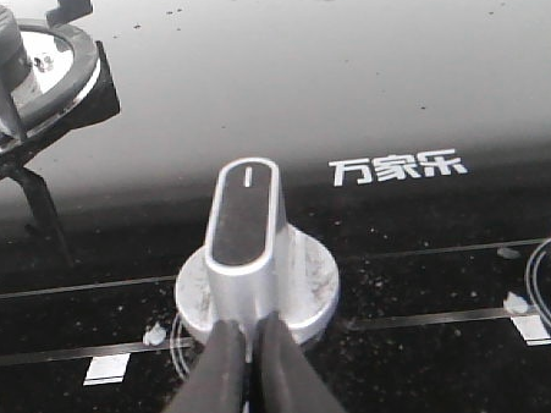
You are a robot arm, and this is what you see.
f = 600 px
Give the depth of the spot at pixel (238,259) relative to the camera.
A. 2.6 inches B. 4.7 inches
B
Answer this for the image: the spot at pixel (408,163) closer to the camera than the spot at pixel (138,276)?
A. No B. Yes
A
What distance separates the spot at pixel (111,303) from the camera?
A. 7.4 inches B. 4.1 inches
A
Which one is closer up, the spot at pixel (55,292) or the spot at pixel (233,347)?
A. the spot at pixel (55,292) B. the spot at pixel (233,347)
B
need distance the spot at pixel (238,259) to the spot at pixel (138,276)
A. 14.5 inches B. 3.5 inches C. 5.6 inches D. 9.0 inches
B
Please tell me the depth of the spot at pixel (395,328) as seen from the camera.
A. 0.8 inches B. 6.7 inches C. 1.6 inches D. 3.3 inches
B
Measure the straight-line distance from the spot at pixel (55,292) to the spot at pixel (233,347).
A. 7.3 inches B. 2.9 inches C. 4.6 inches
C
